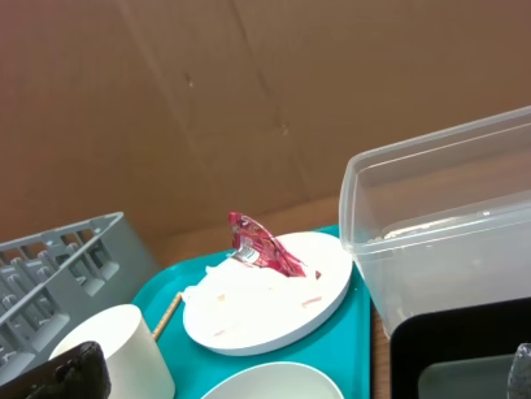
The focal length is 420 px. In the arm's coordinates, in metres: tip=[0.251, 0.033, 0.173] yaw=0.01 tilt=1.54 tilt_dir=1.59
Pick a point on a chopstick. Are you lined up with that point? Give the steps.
Chopstick: pixel (170, 311)
Going straight down, the gripper lands: below the image
Error right in the image ≈ -0.231 m
Error up in the image ≈ 0.316 m
Image right, in the arm's axes = (cos(yaw), sin(yaw)) = (cos(0.01), sin(0.01)) = (1.000, 0.010)
Image up, in the arm's axes = (-sin(yaw), cos(yaw)) = (-0.010, 1.000)
Move = error right × image right + error up × image up = -0.231 × (1.000, 0.010) + 0.316 × (-0.010, 1.000) = (-0.234, 0.314) m
Target = tip + move = (0.251, 0.033) + (-0.234, 0.314) = (0.017, 0.347) m
Length of the move = √((-0.234)² + 0.314²) = 0.392 m
Lined up (within 0.02 m)? 0.392 ≥ 0.02, so no
